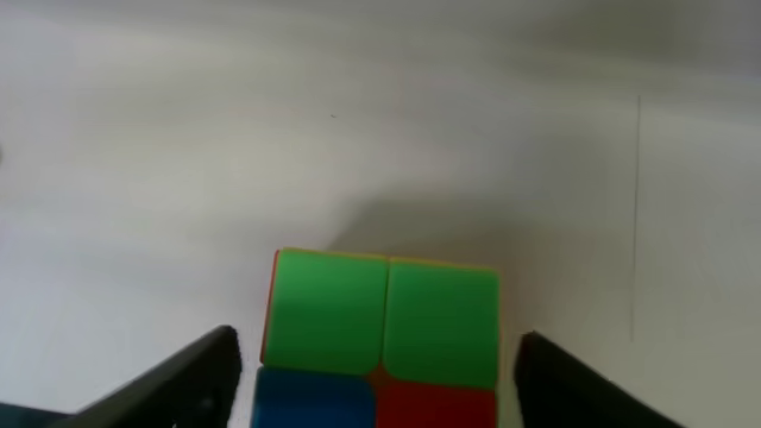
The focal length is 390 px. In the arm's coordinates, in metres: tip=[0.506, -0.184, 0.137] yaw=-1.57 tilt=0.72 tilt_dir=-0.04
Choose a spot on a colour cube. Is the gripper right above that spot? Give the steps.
Colour cube: pixel (382, 340)
Spot straight below the gripper: (379, 337)
Error right in the image: about 0.001 m
Error up in the image: about 0.000 m
Image right, in the arm's axes = (cos(yaw), sin(yaw)) = (cos(-1.57), sin(-1.57)) = (0.001, -1.000)
Image up, in the arm's axes = (-sin(yaw), cos(yaw)) = (1.000, 0.001)
Move = error right * image right + error up * image up = 0.001 * (0.001, -1.000) + 0.000 * (1.000, 0.001) = (0.000, -0.001) m
New position = tip + move = (0.506, -0.184) + (0.000, -0.001) = (0.506, -0.185) m
Distance to move = sqrt(0.000^2 + (-0.001)^2) = 0.001 m
Lined up (within 0.02 m)? 0.001 < 0.02, so yes
